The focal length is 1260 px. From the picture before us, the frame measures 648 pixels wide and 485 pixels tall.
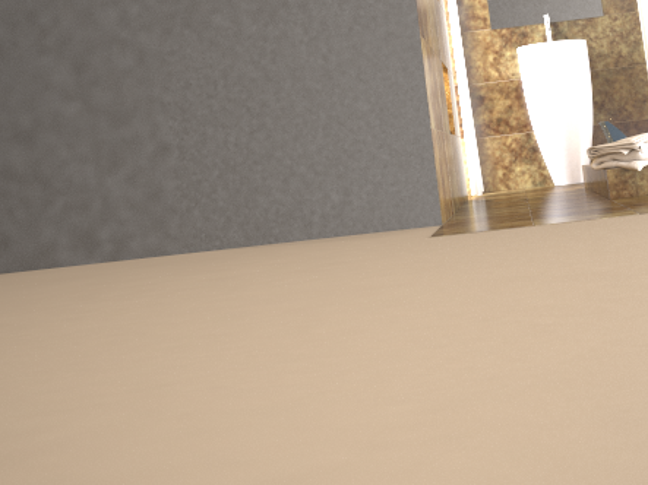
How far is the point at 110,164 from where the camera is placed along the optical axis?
5104mm

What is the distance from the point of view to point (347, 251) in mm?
3979

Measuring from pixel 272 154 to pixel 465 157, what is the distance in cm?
367

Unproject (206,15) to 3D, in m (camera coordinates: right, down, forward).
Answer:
(-0.47, -0.87, 5.02)

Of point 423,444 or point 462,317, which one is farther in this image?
point 462,317

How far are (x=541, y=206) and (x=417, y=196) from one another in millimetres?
803

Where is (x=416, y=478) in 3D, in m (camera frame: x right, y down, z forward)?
(0.07, 0.17, 1.05)

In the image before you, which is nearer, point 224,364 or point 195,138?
point 224,364

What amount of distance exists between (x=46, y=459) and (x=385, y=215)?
370cm

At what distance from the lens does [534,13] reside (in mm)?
8559

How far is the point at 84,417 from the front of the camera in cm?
153

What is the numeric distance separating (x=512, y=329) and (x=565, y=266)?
0.86 meters

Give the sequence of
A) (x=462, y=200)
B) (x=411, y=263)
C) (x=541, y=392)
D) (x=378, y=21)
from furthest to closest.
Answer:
(x=462, y=200) → (x=378, y=21) → (x=411, y=263) → (x=541, y=392)

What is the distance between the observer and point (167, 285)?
345cm

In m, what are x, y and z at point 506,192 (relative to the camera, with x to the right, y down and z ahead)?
(1.16, -0.31, 8.30)

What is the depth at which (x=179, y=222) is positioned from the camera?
16.7 feet

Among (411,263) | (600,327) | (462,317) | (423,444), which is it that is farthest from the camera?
(411,263)

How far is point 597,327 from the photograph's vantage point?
172 centimetres

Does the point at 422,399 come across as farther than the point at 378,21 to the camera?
No

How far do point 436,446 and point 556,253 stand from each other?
6.22ft

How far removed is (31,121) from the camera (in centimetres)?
514

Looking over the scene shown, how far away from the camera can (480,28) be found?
8.63m

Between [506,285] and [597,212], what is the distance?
220 cm
